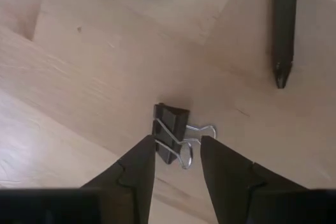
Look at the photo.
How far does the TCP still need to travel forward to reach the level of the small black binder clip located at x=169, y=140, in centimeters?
Approximately 1.6 centimeters.

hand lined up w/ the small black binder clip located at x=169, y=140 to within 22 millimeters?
yes

